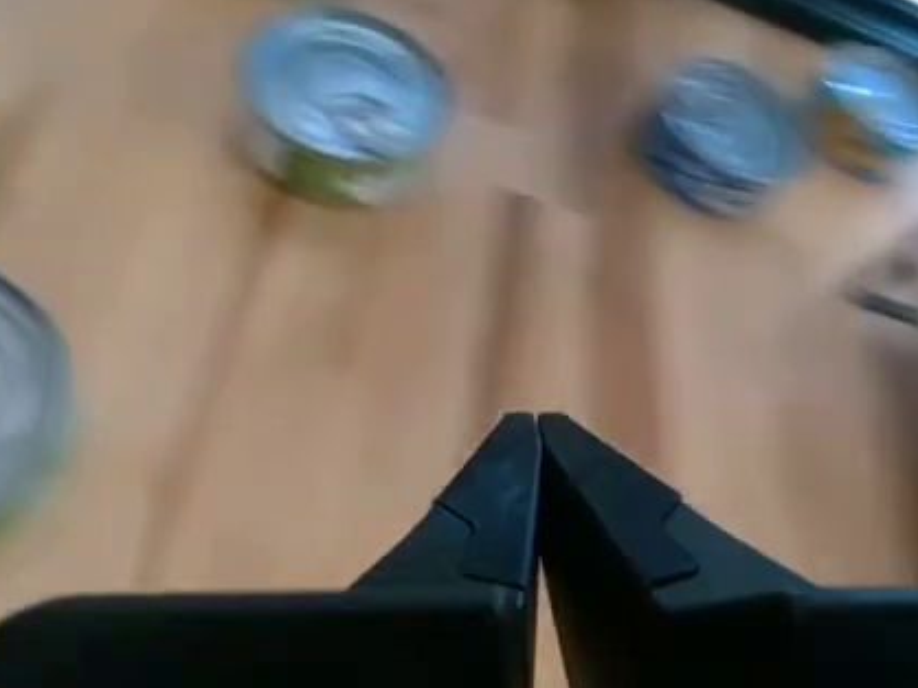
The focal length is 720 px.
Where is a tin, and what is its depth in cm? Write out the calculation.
Position in the image: (348, 95)
Edges: (249, 107), (451, 107)
Size in pixels = 451 - 249 = 202 px
True size ≈ 8.0 cm
Distance = focal length × true size / size in pixels = 720 × 8.0 / 202 = 28.5 cm
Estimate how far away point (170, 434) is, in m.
0.234
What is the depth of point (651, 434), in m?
0.296
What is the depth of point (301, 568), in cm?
22.9
